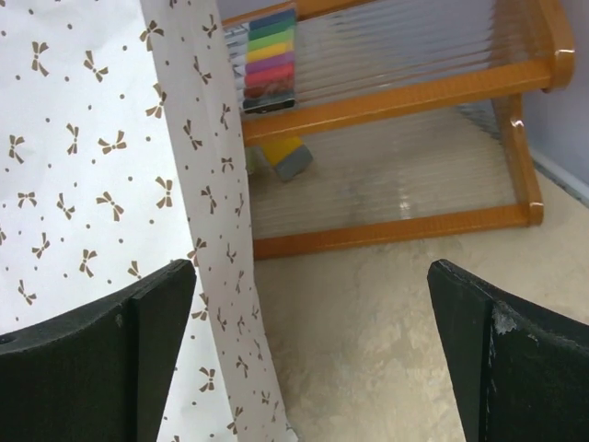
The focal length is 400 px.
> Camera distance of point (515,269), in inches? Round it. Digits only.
14
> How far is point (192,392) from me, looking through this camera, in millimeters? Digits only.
252
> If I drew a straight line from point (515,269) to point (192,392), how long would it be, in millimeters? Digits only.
290
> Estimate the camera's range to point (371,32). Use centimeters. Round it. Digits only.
38
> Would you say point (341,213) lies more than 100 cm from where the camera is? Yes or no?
No
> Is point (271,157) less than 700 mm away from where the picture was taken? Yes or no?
Yes
